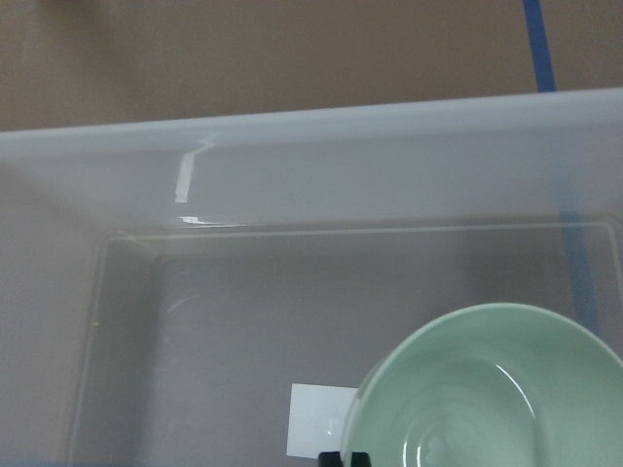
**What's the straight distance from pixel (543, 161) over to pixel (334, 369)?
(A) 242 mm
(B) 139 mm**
(B) 139 mm

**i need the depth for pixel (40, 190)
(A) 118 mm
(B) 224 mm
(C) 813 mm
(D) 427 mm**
(B) 224 mm

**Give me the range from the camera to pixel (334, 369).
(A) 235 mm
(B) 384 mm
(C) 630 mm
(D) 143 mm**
(A) 235 mm

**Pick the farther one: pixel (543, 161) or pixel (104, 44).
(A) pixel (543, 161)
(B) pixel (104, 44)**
(B) pixel (104, 44)

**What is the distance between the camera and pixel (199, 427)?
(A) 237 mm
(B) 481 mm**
(A) 237 mm

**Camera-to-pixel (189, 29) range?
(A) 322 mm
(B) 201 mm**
(A) 322 mm

